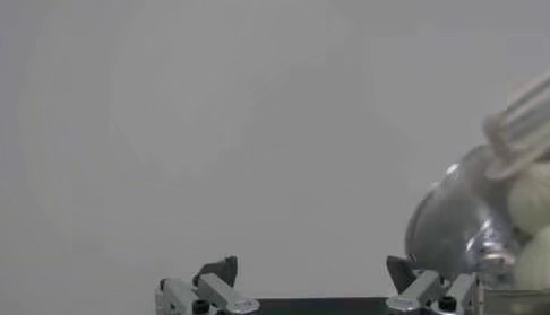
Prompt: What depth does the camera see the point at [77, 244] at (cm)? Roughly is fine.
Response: around 60 cm

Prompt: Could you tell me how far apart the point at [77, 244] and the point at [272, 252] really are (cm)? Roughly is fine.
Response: around 31 cm

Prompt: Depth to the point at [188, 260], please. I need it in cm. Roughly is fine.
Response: around 59 cm

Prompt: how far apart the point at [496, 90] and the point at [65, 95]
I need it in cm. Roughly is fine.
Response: around 66 cm

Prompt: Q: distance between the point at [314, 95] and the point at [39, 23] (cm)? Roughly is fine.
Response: around 43 cm

